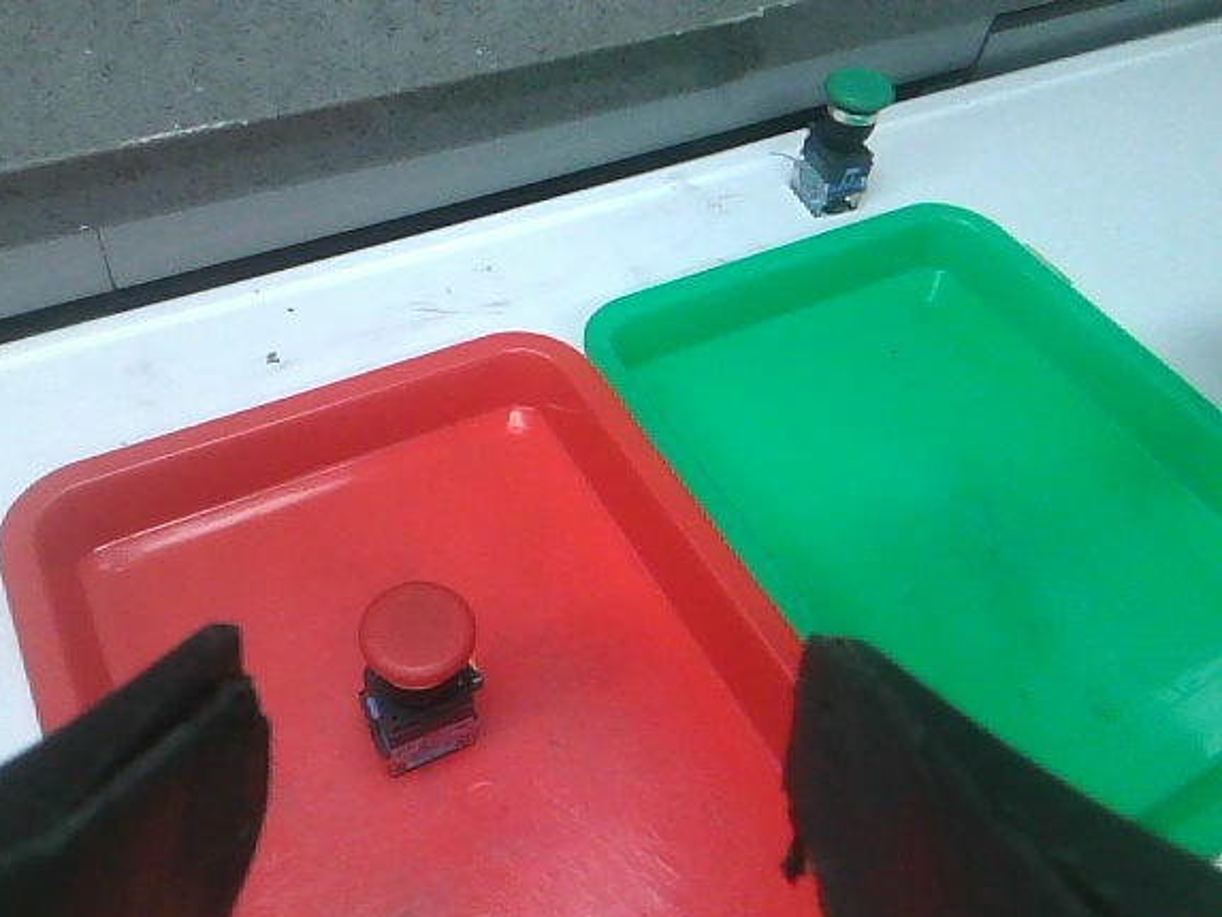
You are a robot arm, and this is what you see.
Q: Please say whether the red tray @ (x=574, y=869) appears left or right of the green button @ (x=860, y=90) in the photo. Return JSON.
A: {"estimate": "left"}
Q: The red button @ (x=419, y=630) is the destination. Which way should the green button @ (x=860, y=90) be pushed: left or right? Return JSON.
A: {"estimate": "left"}
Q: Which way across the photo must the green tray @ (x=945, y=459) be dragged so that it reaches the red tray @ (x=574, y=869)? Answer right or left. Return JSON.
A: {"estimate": "left"}
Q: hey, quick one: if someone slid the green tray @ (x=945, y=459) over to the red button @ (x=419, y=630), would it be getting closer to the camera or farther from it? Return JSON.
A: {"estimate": "closer"}
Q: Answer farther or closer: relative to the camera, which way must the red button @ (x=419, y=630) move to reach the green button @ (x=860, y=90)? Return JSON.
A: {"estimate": "farther"}
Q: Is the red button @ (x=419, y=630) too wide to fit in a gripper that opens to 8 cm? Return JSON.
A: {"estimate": false}
